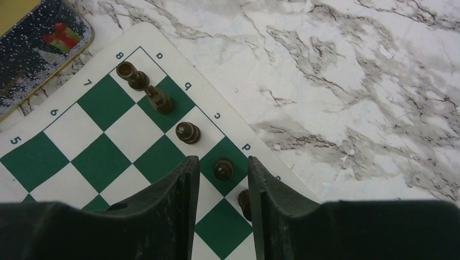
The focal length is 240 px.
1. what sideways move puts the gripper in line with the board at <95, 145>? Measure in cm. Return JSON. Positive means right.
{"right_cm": -11.1}
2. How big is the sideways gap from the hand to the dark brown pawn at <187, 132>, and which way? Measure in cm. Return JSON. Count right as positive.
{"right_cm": -2.5}
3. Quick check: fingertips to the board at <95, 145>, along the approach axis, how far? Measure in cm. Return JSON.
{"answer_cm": 3.8}
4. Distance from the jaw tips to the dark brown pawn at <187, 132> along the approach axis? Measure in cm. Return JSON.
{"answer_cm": 2.4}
